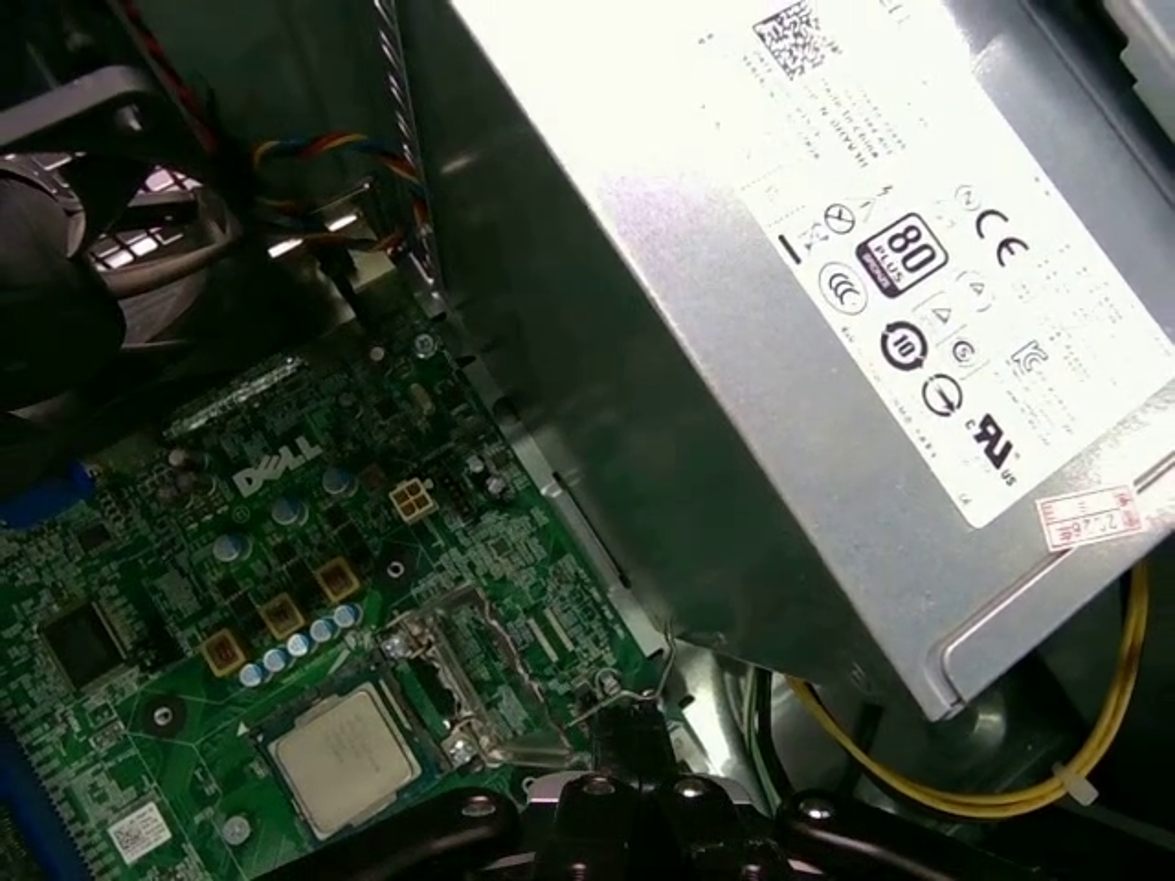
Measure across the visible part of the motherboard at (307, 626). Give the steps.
True size: about 16.1 cm
Edges: (41, 785), (538, 490)
Apparent size = sqrt((538 - 41)^2 + (785 - 490)^2) = 578 px
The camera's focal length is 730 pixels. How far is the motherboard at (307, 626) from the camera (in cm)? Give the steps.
Distance = focal length * true size / apparent size = 730 * 16.1 / 578 = 20.3 cm
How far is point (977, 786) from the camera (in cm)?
24.1
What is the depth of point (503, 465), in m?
0.230
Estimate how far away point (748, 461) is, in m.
0.095
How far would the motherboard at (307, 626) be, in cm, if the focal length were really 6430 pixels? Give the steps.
Distance = focal length * true size / apparent size = 6430 * 16.1 / 578 = 179.1 cm
